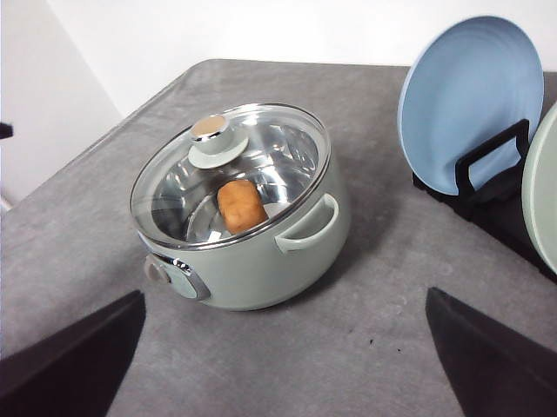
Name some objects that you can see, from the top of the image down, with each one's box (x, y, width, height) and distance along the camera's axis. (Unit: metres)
- blue plate: [398, 17, 146, 178], 0.464 m
- glass pot lid: [130, 104, 201, 145], 0.524 m
- black dish rack: [413, 119, 144, 164], 0.463 m
- orange-brown food piece: [218, 180, 50, 54], 0.460 m

